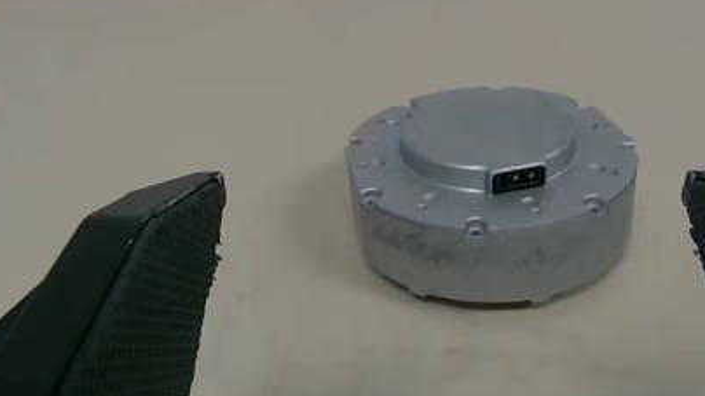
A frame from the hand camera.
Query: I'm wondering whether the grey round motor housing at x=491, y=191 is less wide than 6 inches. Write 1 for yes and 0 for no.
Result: 1
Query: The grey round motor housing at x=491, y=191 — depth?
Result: 19 centimetres
